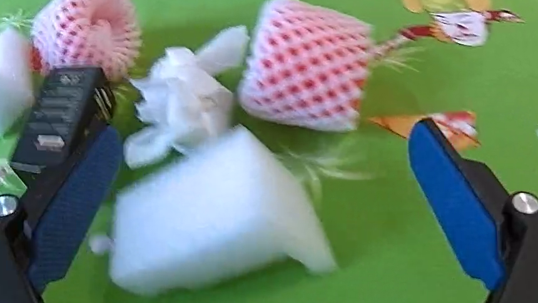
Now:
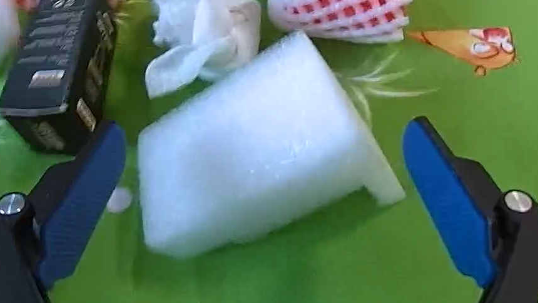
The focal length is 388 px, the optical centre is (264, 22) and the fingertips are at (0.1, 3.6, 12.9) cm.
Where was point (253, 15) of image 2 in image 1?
[224, 102]
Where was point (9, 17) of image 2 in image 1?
[24, 84]
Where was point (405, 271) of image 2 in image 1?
out of view
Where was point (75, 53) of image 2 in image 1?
[74, 124]
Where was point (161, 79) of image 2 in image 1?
[137, 152]
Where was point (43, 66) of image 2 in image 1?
[48, 131]
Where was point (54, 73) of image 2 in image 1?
[55, 139]
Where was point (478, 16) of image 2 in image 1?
[444, 100]
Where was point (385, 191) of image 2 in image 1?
[317, 263]
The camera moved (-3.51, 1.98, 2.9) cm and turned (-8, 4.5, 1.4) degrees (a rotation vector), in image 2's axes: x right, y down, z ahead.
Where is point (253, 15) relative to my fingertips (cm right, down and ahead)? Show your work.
Match in image 1: (224, 102)
Lens distortion: small
With the camera's turn undone = (224, 102) rotated by (8, -4.5, -1.4) degrees = (195, 49)
Shift in x = 195 - 253 = -58 px
Pixels from centre = 195 - 264 = -69 px
Depth = (focal length · move right - pixels from centre · move ahead) / shift = (388 · (-3.51) - (-69) · 2.9) / (-58) = (-1361.88 - (-200.1)) / (-58) = -1161.78 / (-58) = 20.0 cm
Right of the camera = (x - centre x) · depth / focal length = (253 - 264) · 20.0 / 388 = -0.6 cm
Down from the camera = (y - centre y) · depth / focal length = (15 - 22) · 20.0 / 388 = -0.4 cm
Offset = (right, down, depth) - fingertips = (-0.6, -0.4, 20.0) - (0.1, 3.6, 12.9) = (-0.7, -4.0, 7.1) cm
Would closing now pinch that exact spot? no
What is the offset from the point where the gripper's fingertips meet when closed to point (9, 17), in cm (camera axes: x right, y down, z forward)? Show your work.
Match in image 1: (24, 84)
Lens distortion: too large to triangulate
Estimated depth ≈ 20.0 cm
Right of the camera ≈ -15.7 cm
Down from the camera ≈ -0.3 cm
Offset = (right, down, depth) - fingertips = (-15.7, -0.3, 20.0) - (0.1, 3.6, 12.9) = (-15.8, -3.9, 7.1) cm
Would closing now pinch that exact spot? no
